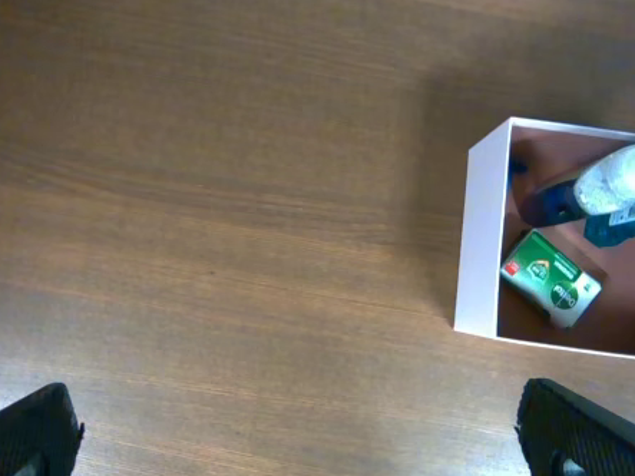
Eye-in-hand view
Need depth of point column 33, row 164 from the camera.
47.0 cm
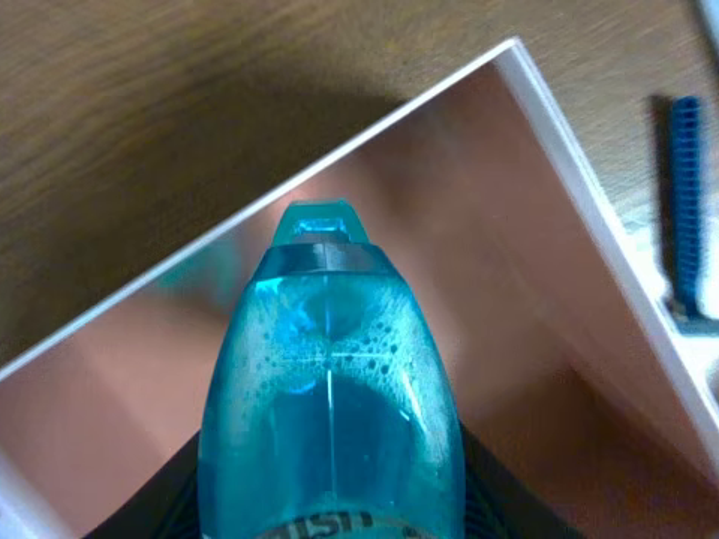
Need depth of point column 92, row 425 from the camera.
20.2 cm
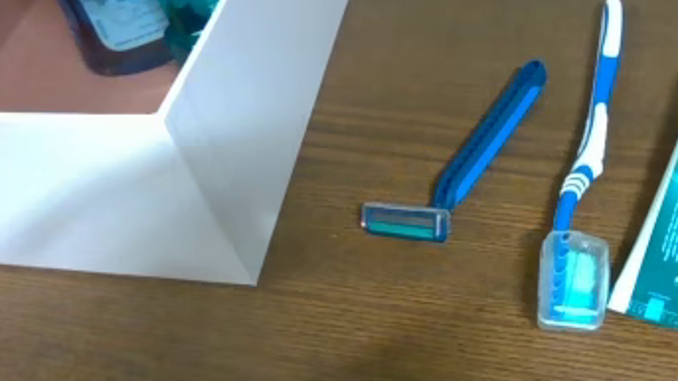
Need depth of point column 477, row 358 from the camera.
22.0 cm
